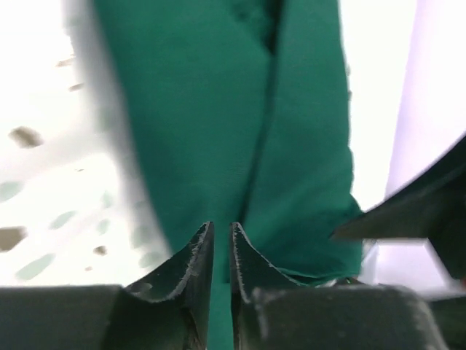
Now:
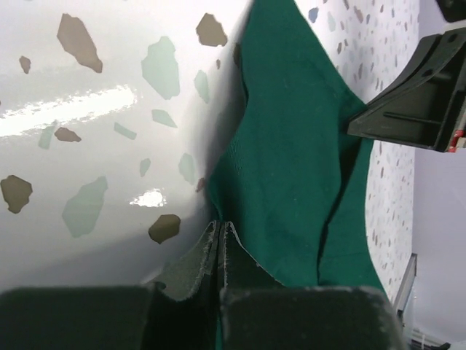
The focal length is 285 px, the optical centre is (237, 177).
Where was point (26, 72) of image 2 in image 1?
out of view
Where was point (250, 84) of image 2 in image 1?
out of view
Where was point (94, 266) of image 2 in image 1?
out of view
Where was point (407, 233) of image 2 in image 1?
[378, 183]
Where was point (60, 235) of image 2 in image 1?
out of view
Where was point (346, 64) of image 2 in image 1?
out of view
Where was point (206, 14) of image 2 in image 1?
out of view
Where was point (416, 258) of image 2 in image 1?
hidden
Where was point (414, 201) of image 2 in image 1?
[392, 156]
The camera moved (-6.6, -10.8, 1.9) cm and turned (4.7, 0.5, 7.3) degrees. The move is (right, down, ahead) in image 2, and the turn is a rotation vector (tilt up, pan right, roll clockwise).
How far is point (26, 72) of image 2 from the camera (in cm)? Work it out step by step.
Match in image 1: out of view, so can't triangulate
Depth by eye ≈ 9.3 cm
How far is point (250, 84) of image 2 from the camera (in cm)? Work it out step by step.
Match in image 1: out of view, so can't triangulate
Depth by eye ≈ 17.3 cm
